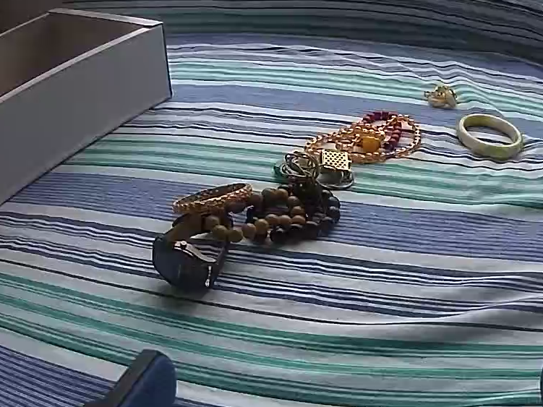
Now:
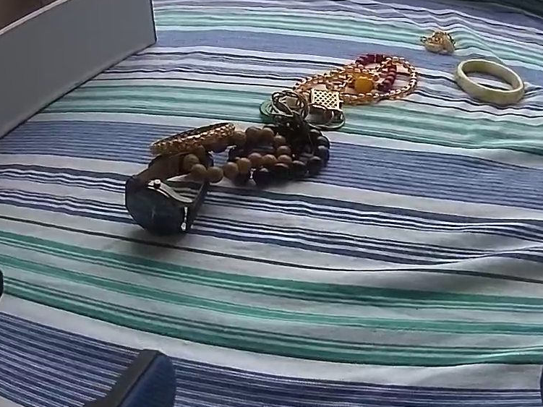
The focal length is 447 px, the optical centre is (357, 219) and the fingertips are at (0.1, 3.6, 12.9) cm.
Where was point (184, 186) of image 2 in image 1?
[206, 243]
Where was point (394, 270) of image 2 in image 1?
[401, 323]
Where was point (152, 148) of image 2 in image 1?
[175, 207]
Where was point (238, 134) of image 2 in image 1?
[256, 196]
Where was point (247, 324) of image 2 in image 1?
[269, 373]
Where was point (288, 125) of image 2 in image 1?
[301, 186]
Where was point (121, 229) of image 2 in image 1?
[149, 284]
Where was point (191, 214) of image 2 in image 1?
[214, 271]
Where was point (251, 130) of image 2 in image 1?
[267, 191]
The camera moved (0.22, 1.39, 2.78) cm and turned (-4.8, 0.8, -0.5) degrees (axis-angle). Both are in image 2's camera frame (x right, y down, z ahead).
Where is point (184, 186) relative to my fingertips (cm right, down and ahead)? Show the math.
Same point in image 1: (206, 243)
Lens distortion: too large to triangulate
Depth ≈ 28.0 cm
Right of the camera ≈ -11.4 cm
Down from the camera ≈ -2.2 cm
From the fingertips = (right, down, depth) - fingertips = (-11.4, -2.2, 28.0) - (0.1, 3.6, 12.9) = (-11.5, -5.8, 15.1) cm
If I closed now, would that point be between the fingertips? no
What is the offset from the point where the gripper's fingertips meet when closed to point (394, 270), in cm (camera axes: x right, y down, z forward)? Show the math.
Same point in image 1: (401, 323)
Lens distortion: too large to triangulate
Depth ≈ 26.9 cm
Right of the camera = (x - centre x) × depth / focal length = (394 - 357) × 26.9 / 447 = 2.2 cm
Down from the camera = (y - centre y) × depth / focal length = (270 - 219) × 26.9 / 447 = 3.1 cm
From the fingertips = (right, down, depth) - fingertips = (2.2, 3.1, 26.9) - (0.1, 3.6, 12.9) = (2.1, -0.5, 14.0) cm
If I closed now, would that point be between the fingertips? no
